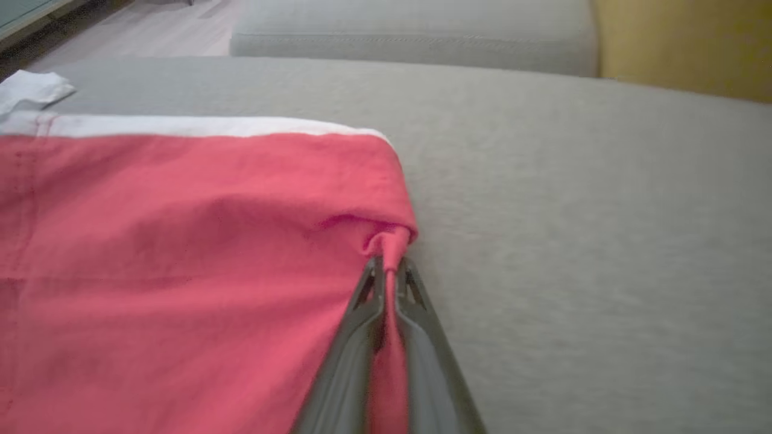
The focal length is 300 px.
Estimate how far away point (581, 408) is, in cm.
11.4
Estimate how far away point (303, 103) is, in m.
0.226
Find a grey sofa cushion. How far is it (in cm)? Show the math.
Location: (532, 35)
Edges: (232, 37), (595, 37)
Apparent size = 595 - 232 = 363 px
Real size ≈ 46.4 cm
Distance from the camera = focal length · real size / apparent size = 300 · 46.4 / 363 = 38.3 cm
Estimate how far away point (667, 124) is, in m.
0.216
